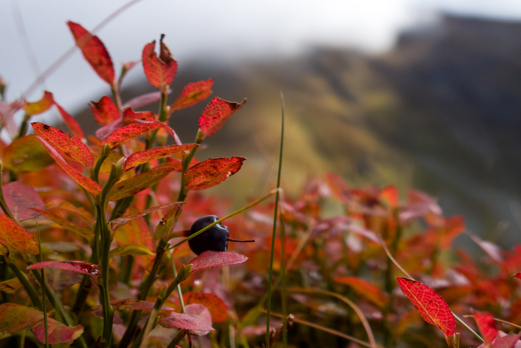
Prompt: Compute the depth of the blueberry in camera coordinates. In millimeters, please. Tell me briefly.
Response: I'd estimate 95 mm.

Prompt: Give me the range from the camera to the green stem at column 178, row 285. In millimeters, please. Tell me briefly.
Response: Close to 108 mm.

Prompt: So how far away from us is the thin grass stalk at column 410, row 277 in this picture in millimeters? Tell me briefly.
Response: Roughly 94 mm.

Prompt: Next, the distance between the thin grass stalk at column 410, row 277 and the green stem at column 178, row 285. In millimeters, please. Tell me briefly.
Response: Roughly 51 mm.

